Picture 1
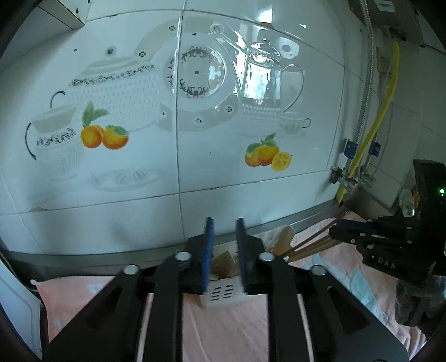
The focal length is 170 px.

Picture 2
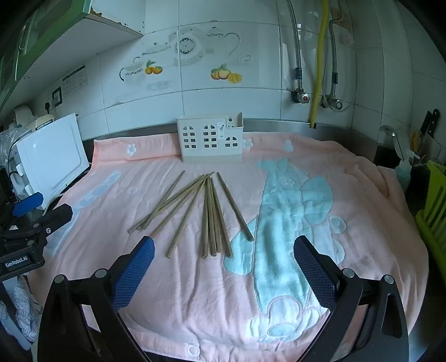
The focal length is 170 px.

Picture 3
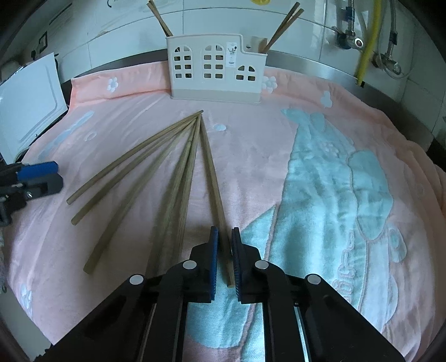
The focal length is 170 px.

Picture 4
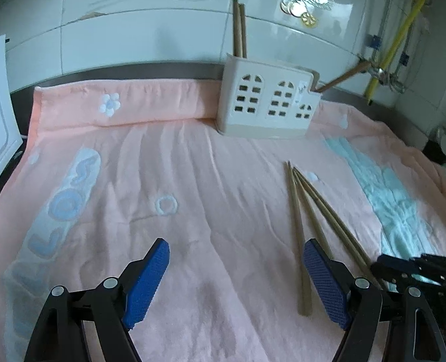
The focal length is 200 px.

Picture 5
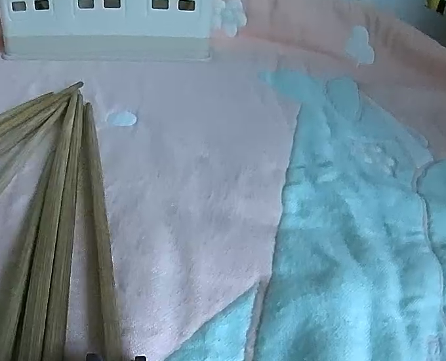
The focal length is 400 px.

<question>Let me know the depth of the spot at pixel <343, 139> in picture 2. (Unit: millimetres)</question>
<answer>530 millimeters</answer>
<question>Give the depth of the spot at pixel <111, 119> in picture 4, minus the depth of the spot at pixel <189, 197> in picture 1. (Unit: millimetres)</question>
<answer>80 millimeters</answer>
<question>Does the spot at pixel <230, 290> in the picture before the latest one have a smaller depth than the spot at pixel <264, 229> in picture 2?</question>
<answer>Yes</answer>
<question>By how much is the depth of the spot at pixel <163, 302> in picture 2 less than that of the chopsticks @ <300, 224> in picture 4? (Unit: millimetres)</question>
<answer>45 millimeters</answer>
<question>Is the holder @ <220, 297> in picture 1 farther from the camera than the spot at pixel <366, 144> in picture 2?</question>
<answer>No</answer>
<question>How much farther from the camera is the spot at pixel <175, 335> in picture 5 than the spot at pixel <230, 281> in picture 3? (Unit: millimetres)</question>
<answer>27 millimeters</answer>
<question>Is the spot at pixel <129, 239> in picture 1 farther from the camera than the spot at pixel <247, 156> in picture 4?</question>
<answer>No</answer>
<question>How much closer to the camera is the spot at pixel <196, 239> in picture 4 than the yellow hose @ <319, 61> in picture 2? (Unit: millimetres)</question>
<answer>167 millimeters</answer>
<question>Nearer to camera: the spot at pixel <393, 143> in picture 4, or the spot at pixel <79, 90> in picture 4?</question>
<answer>The spot at pixel <79, 90> in picture 4</answer>
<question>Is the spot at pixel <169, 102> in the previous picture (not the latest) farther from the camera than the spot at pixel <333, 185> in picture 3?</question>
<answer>Yes</answer>
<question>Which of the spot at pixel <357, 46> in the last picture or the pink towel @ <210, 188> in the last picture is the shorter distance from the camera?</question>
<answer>The pink towel @ <210, 188> in the last picture</answer>
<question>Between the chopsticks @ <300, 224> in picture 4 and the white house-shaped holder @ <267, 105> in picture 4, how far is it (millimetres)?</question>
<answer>215 millimeters</answer>
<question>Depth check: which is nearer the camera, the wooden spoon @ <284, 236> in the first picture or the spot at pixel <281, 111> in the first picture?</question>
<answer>The spot at pixel <281, 111> in the first picture</answer>
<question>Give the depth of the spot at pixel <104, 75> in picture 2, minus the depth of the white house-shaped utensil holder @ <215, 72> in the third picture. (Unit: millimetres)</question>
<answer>156 millimeters</answer>
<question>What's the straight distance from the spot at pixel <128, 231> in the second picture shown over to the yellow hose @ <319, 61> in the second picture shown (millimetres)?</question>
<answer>698 millimeters</answer>
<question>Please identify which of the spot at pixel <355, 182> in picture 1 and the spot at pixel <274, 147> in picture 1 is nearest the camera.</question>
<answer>The spot at pixel <274, 147> in picture 1</answer>
